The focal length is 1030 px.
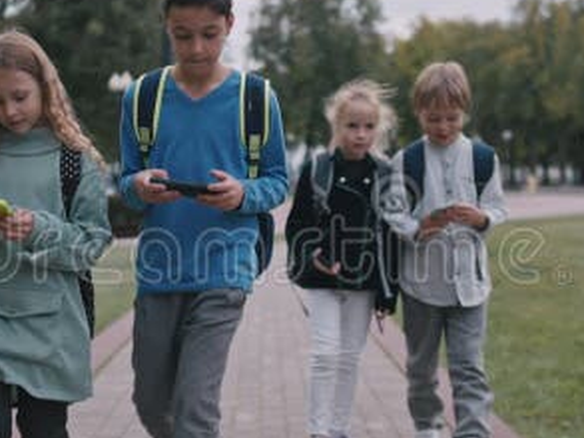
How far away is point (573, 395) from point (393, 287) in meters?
2.40

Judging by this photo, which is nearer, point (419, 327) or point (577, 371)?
point (419, 327)

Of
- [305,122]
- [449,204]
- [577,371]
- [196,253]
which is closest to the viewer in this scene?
[196,253]

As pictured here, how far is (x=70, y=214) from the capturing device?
11.7 feet

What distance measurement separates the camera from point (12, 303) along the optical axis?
342 cm

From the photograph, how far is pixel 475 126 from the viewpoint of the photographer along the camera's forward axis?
7974 centimetres

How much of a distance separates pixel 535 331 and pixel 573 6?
234 ft

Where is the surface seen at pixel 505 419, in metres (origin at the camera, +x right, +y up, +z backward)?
(1.24, -1.17, -6.02)

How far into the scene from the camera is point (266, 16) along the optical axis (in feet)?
238

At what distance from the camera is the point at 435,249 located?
4.70 meters

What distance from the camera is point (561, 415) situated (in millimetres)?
6123

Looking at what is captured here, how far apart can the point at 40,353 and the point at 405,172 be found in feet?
6.79

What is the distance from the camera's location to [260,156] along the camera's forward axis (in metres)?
3.60

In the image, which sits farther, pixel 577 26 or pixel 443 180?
pixel 577 26

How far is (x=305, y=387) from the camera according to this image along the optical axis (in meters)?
7.04

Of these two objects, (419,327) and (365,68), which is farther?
(365,68)

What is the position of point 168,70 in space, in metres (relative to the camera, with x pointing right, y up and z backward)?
(-0.44, 0.52, -3.63)

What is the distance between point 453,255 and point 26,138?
202 cm

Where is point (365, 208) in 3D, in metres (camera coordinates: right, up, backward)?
(0.34, 0.05, -4.76)

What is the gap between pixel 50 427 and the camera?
360cm

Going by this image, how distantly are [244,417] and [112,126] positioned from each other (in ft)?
109

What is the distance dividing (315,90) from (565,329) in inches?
2376

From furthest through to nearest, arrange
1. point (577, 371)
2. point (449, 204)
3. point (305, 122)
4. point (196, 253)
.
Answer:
point (305, 122) > point (577, 371) > point (449, 204) > point (196, 253)
